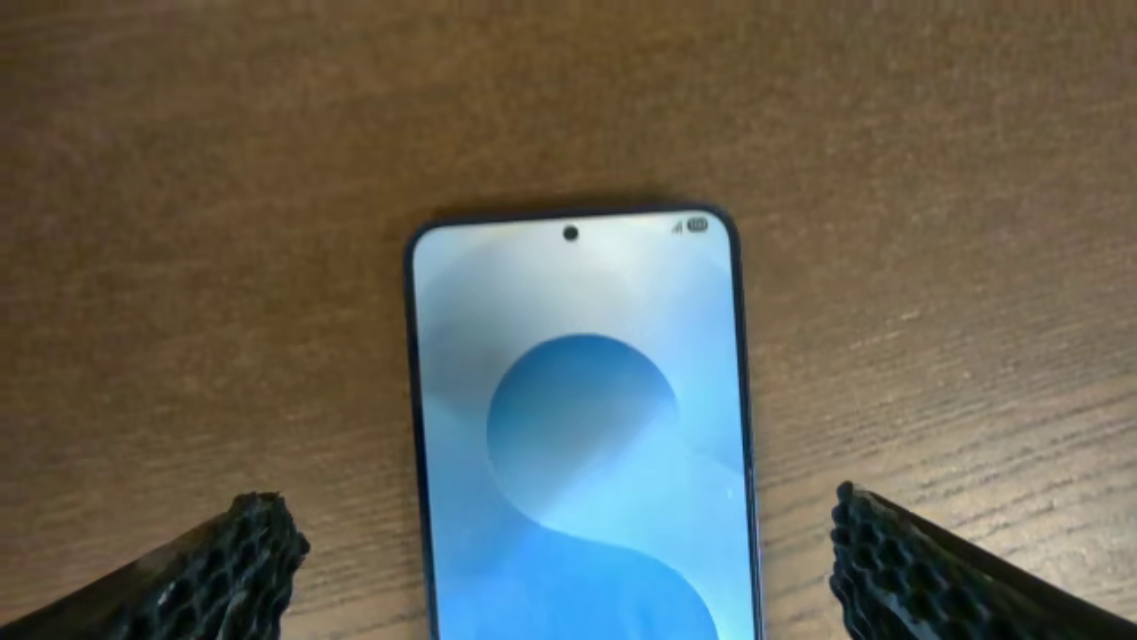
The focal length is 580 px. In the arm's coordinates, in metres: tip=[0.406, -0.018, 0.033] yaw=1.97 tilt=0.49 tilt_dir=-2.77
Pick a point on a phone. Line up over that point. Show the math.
Phone: at (578, 409)
Going straight down, the gripper lands at: (562, 478)
Offset right in the picture ≈ 0.003 m
Offset up in the picture ≈ 0.016 m
Picture right, in the arm's axes = (cos(yaw), sin(yaw)) = (cos(1.97), sin(1.97)) = (-0.389, 0.921)
Picture up, in the arm's axes = (-sin(yaw), cos(yaw)) = (-0.921, -0.389)
Move = offset right × picture right + offset up × picture up = 0.003 × (-0.389, 0.921) + 0.016 × (-0.921, -0.389) = (-0.016, -0.003) m
New position = tip + move = (0.406, -0.018) + (-0.016, -0.003) = (0.390, -0.021) m
Distance to move = √((-0.016)² + (-0.003)²) = 0.016 m
Already lined up (within 0.02 m)? 0.016 < 0.02, so yes
